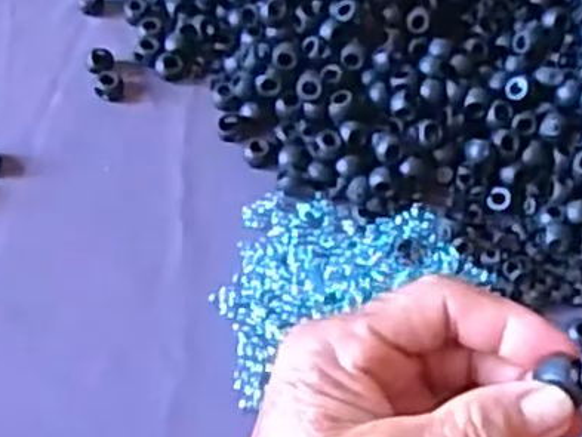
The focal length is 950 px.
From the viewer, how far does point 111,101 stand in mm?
510

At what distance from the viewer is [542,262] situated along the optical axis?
0.476m

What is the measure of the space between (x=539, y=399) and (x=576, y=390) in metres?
0.011

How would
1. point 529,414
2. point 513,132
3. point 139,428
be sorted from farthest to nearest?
point 513,132
point 139,428
point 529,414

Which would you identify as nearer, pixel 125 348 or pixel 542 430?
pixel 542 430

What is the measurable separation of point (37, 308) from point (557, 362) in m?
0.264

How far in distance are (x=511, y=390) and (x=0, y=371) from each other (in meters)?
0.258

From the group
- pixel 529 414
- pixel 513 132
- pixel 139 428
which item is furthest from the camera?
pixel 513 132

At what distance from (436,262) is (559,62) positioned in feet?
0.422

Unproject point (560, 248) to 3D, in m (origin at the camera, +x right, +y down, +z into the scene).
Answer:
(0.133, 0.015, 0.477)

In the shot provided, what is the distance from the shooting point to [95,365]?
0.441 meters

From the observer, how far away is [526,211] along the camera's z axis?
48.7 centimetres

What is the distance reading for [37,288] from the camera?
0.456 m

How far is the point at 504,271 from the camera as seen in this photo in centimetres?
46.9

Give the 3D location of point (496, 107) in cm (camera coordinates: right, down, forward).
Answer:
(10.5, -5.6, 49.0)

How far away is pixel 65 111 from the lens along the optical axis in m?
0.507

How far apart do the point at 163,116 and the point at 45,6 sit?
102 millimetres

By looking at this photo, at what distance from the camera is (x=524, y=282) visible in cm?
47.0

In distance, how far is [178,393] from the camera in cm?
43.6

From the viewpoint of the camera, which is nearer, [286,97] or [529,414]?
[529,414]

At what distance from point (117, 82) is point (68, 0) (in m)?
0.069

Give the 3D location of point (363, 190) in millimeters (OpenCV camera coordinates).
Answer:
(37, -14, 487)

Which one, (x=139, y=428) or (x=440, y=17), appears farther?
(x=440, y=17)
